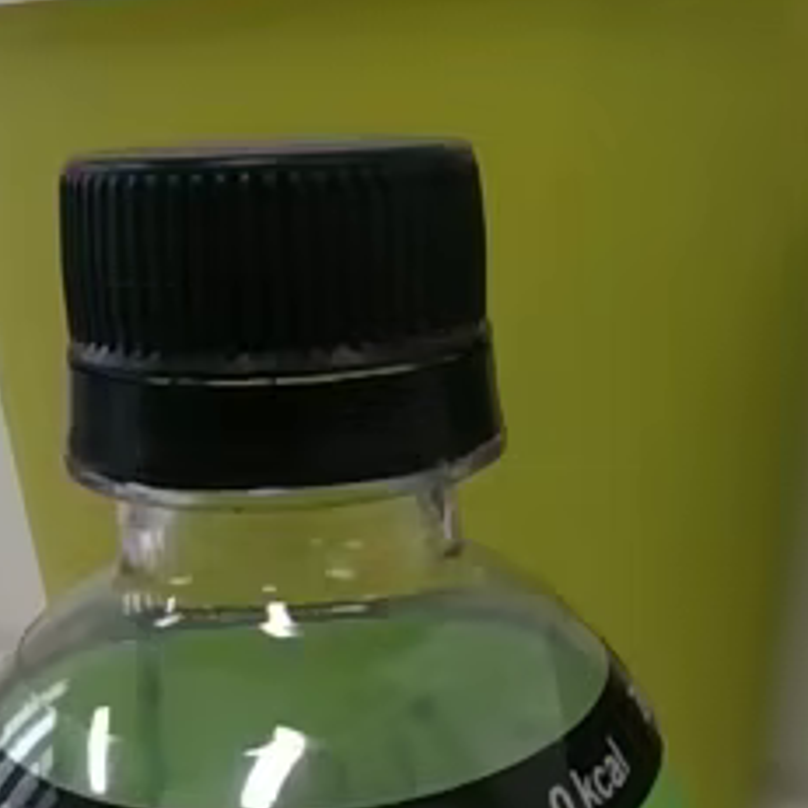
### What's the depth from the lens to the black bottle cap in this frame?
Approx. 88 millimeters.

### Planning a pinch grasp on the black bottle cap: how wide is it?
Approx. 29 millimeters.

